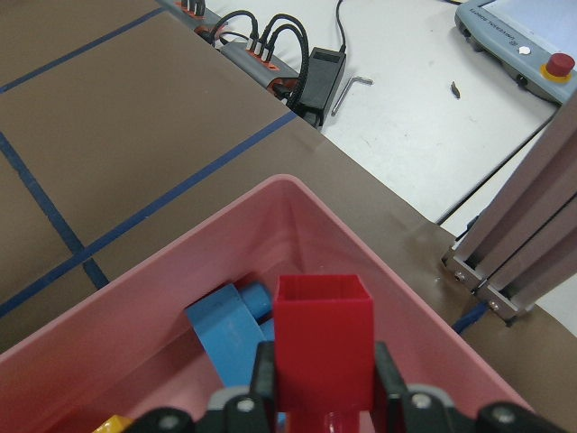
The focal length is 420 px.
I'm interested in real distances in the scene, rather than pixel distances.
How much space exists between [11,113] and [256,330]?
1.179 ft

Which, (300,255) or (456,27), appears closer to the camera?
(300,255)

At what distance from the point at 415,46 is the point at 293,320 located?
1.821 feet

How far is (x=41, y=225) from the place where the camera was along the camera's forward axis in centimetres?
36.6

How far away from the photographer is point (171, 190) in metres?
0.383

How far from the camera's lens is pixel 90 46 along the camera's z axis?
0.486 meters

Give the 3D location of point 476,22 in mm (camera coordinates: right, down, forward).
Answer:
(254, -266, 571)

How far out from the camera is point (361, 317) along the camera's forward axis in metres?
0.134

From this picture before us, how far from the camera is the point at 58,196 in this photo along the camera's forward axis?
0.381 meters

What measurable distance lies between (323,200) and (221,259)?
130 mm

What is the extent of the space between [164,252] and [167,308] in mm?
58

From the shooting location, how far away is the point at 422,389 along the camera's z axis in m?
0.120

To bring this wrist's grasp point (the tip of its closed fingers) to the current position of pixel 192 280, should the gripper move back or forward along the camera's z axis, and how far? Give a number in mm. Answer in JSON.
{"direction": "forward", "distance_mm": 114}

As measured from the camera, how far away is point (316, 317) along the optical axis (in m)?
0.134

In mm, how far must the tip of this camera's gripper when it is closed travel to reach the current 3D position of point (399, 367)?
145

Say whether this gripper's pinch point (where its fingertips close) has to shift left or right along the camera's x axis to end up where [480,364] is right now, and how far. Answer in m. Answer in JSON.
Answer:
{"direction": "right", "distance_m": 0.081}

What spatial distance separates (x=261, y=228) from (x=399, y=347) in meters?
0.119

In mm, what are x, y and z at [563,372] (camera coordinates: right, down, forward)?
(195, 111, 296)

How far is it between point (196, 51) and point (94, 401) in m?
0.371

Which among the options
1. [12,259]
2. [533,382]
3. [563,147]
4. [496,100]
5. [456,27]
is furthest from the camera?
[456,27]

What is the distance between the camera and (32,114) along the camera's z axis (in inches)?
17.05

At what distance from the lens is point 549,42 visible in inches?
21.60

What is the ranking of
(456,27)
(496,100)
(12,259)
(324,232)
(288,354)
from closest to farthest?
(288,354) → (324,232) → (12,259) → (496,100) → (456,27)

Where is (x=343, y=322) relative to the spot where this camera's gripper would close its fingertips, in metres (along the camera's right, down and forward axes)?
(0.005, -0.024, -0.026)

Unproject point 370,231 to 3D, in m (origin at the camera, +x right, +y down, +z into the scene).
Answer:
(0.068, 0.013, 0.359)

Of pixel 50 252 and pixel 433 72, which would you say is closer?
pixel 50 252
